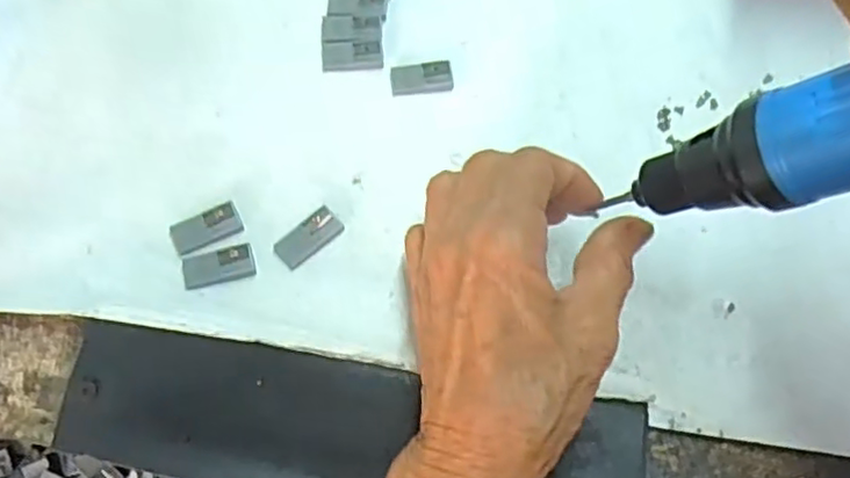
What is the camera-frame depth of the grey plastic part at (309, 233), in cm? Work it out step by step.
Opposite edges: (281, 260), (336, 216)
Real size across the view: about 2.9 cm
Size in pixels = sqrt((336 - 281)^2 + (260 - 216)^2) = 70 px
Focal length: about 720 px
Depth = focal length * real size / size in pixels = 720 * 2.9 / 70 = 29.8 cm
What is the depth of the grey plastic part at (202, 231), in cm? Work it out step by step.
Opposite edges: (172, 243), (239, 214)
Real size across the view: about 3.0 cm
Size in pixels = sqrt((239 - 172)^2 + (243 - 214)^2) = 73 px
Depth = focal length * real size / size in pixels = 720 * 3.0 / 73 = 29.6 cm
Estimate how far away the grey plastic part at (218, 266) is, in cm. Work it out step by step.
Opposite edges: (182, 274), (254, 258)
Real size across the view: about 2.9 cm
Size in pixels = sqrt((254 - 182)^2 + (274 - 258)^2) = 74 px
Depth = focal length * real size / size in pixels = 720 * 2.9 / 74 = 28.2 cm
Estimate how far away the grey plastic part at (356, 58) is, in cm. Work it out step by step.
Opposite edges: (322, 57), (383, 54)
Real size across the view: about 2.8 cm
Size in pixels = sqrt((383 - 322)^2 + (57 - 54)^2) = 61 px
Depth = focal length * real size / size in pixels = 720 * 2.8 / 61 = 33.0 cm
